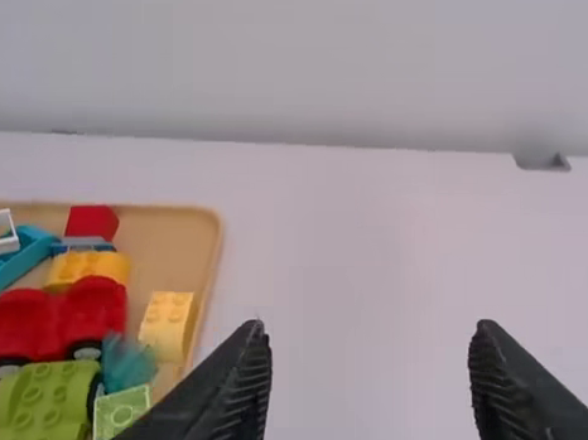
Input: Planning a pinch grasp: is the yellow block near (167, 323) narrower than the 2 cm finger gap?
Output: No.
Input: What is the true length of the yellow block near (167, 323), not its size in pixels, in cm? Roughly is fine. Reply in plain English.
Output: The longest measurement of the yellow block near (167, 323) is around 5 cm.
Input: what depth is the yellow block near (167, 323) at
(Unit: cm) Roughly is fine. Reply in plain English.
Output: The camera sees the yellow block near (167, 323) at a depth of 36 cm.
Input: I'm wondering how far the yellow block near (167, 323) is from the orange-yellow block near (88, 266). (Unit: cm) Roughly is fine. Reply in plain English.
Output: distance from the orange-yellow block near (88, 266) to the yellow block near (167, 323) is roughly 9 cm
